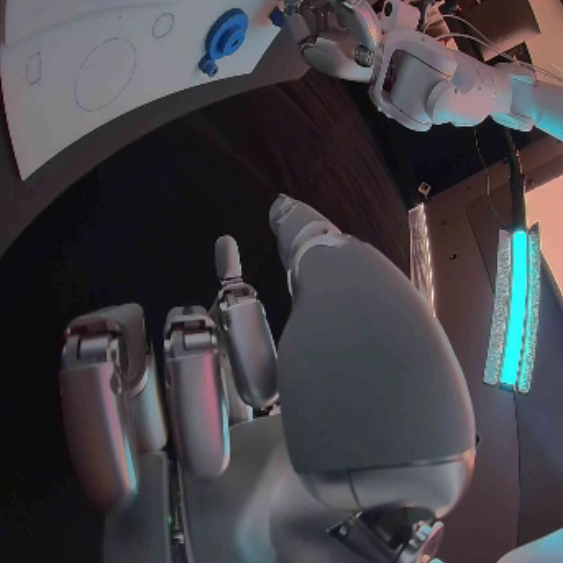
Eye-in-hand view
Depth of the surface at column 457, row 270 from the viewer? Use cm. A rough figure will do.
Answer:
170
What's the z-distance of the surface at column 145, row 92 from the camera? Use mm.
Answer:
191
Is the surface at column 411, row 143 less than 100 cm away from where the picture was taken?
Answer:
No.
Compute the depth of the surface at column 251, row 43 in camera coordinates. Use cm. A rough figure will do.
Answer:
28
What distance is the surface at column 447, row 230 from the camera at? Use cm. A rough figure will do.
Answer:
202
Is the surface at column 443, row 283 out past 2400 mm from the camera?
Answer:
No.
